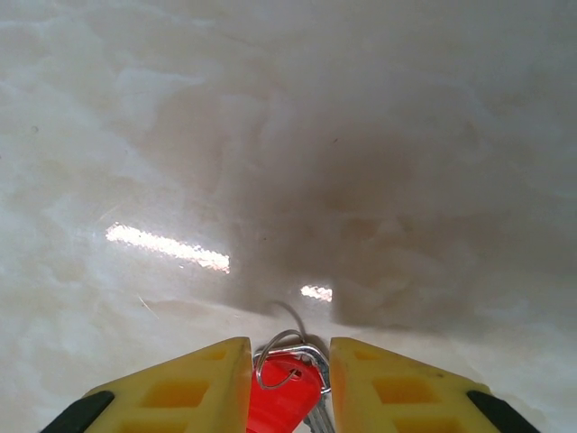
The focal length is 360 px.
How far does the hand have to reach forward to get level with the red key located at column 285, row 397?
Approx. 0.5 centimeters.
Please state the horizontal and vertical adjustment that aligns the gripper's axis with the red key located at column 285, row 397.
Left by 0.2 centimeters, then down by 2.4 centimeters.
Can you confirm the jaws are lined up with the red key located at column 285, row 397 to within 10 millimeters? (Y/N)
N
